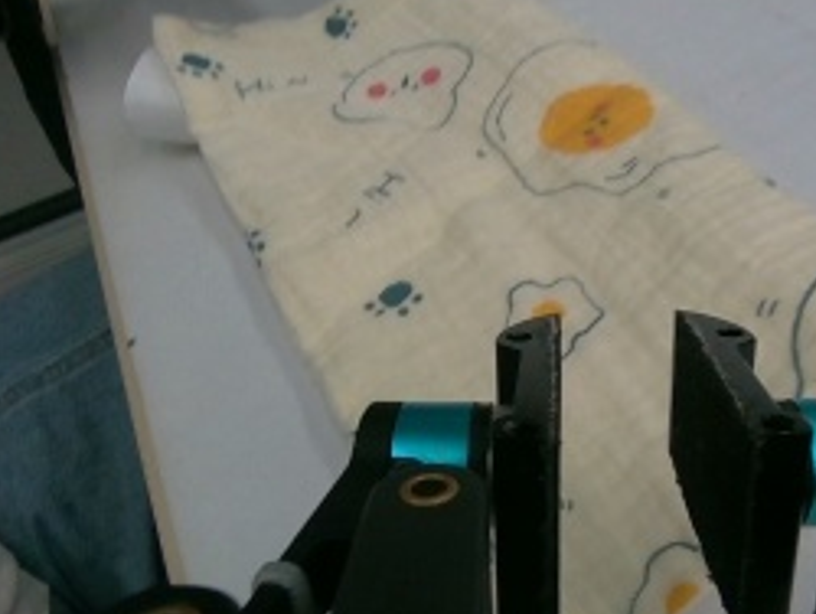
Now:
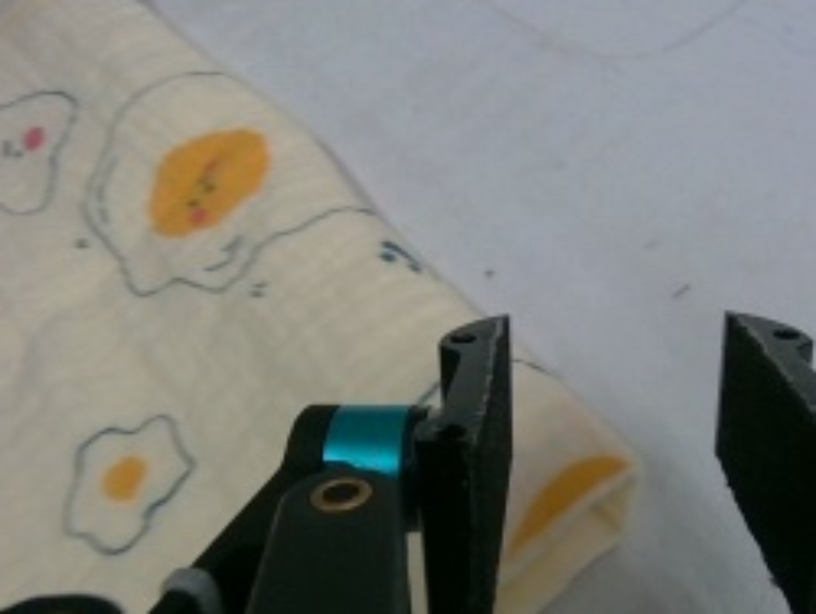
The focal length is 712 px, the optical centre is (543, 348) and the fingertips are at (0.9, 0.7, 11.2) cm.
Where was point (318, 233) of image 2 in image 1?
[711, 159]
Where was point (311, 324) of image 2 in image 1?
[716, 219]
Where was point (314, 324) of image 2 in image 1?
[719, 219]
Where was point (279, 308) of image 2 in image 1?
[683, 206]
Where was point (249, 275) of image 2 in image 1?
[649, 184]
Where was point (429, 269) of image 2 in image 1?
[791, 198]
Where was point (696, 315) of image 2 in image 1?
out of view
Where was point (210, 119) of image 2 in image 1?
[598, 74]
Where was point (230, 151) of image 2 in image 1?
[616, 99]
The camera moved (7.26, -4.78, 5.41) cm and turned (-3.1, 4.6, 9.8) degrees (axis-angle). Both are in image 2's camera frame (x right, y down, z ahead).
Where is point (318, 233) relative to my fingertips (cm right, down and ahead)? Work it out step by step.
Match in image 1: (711, 159)
Lens distortion: small
Without the rotation = (711, 159) rotated by (3.1, -4.6, -9.8) degrees = (616, 99)
Disparity in x = 616 - 318 = 298 px
Pixels from centre = 616 - 543 = 73 px
Depth = (focal length × move right - pixels from centre × move ahead) / disparity = (712 × 7.26 - 73 × 5.41) / 298 = (5169.12 - 394.93) / 298 = 4774.19 / 298 = 16.0 cm
Right of the camera = (x - centre x) × depth / focal length = (318 - 543) × 16.0 / 712 = -5.1 cm
Down from the camera = (y - centre y) × depth / focal length = (233 - 348) × 16.0 / 712 = -2.6 cm
Offset = (right, down, depth) - fingertips = (-5.1, -2.6, 16.0) - (0.9, 0.7, 11.2) = (-6.0, -3.3, 4.8) cm
Between the fingers? no
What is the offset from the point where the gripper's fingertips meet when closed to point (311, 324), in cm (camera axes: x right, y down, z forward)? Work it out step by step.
Match in image 1: (716, 219)
Lens distortion: small
Without the rotation = (716, 219) rotated by (3.1, -4.6, -9.8) degrees = (631, 158)
Disparity in x = 631 - 311 = 320 px
Pixels from centre = 631 - 543 = 88 px
Depth = (focal length × move right - pixels from centre × move ahead) / disparity = (712 × 7.26 - 88 × 5.41) / 320 = (5169.12 - 476.08) / 320 = 4693.04 / 320 = 14.7 cm
Right of the camera = (x - centre x) × depth / focal length = (311 - 543) × 14.7 / 712 = -4.8 cm
Down from the camera = (y - centre y) × depth / focal length = (324 - 348) × 14.7 / 712 = -0.5 cm
Offset = (right, down, depth) - fingertips = (-4.8, -0.5, 14.7) - (0.9, 0.7, 11.2) = (-5.7, -1.2, 3.5) cm
Between the fingers? no
